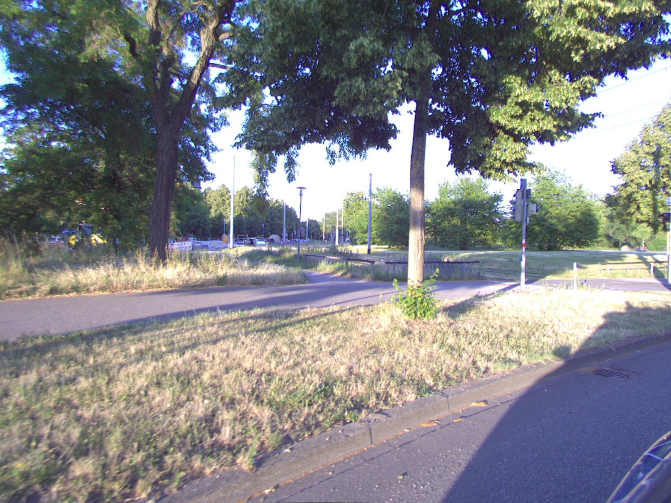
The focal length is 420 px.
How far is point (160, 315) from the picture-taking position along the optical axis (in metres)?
7.52

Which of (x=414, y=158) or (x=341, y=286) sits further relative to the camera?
(x=341, y=286)

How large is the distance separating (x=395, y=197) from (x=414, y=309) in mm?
48449

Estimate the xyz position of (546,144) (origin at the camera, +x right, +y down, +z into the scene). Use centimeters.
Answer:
(437, -214, 872)

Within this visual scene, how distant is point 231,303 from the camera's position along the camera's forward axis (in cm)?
894

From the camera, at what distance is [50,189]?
19035mm

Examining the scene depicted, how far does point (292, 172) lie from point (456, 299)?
611 cm

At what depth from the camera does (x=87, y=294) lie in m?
9.30

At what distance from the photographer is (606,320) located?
24.9 feet

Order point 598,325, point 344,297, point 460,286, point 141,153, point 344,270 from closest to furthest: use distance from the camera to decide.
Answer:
point 598,325, point 344,297, point 460,286, point 344,270, point 141,153

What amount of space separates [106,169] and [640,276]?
24168 millimetres

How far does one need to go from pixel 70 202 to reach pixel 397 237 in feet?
131

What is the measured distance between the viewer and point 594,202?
46.2 meters

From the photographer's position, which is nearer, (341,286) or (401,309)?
(401,309)

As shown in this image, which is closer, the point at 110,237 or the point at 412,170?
the point at 412,170

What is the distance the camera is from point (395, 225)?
5511 centimetres

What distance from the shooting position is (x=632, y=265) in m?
24.3

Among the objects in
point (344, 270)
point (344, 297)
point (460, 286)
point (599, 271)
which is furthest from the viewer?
point (599, 271)

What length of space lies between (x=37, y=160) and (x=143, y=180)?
480 centimetres

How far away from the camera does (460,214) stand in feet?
166

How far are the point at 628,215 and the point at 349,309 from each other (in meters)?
23.6

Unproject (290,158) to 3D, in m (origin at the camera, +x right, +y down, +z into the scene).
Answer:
(-1.36, -2.71, 12.52)

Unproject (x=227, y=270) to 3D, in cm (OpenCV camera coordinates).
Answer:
(-331, 55, 1263)
